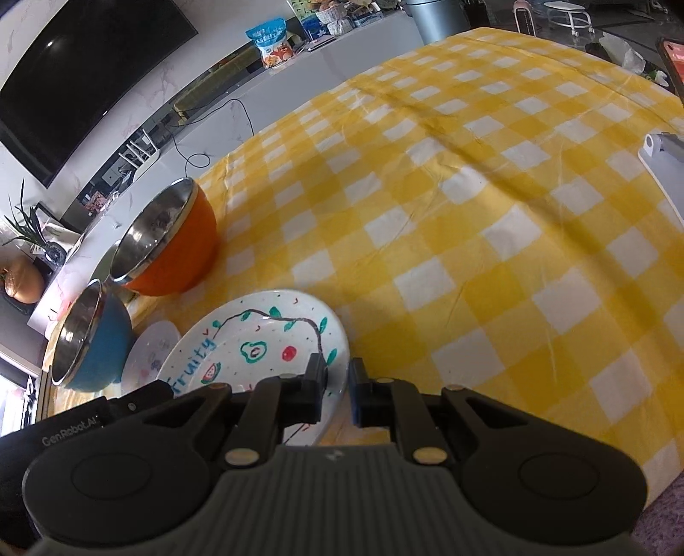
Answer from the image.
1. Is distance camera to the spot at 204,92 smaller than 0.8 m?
Nope
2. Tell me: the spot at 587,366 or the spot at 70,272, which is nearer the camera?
The spot at 587,366 is closer to the camera.
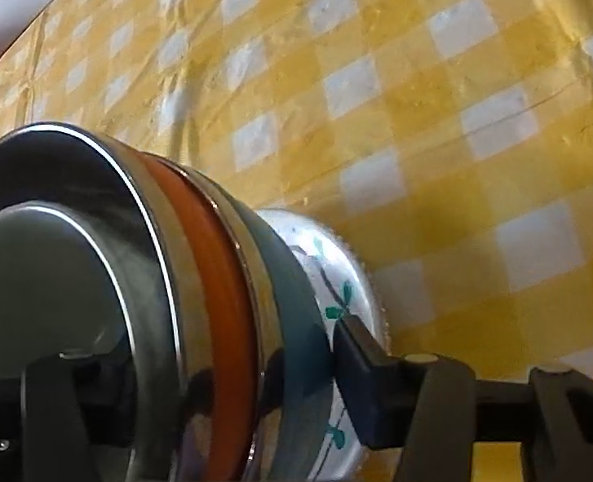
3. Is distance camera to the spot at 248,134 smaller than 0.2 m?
Nope
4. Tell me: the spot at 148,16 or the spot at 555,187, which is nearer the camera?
The spot at 555,187 is closer to the camera.
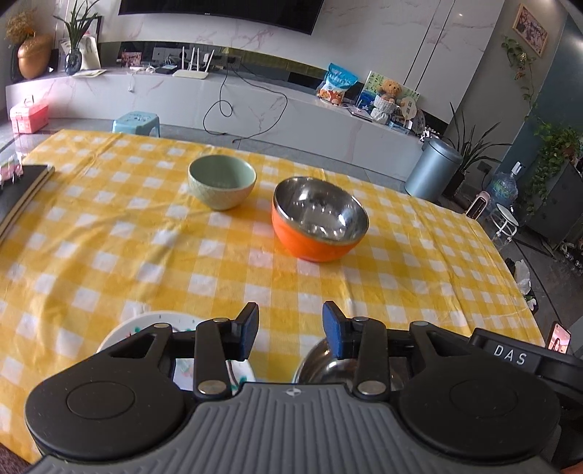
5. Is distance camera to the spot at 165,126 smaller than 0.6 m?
Nope
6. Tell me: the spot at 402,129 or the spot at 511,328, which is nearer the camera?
The spot at 511,328 is closer to the camera.
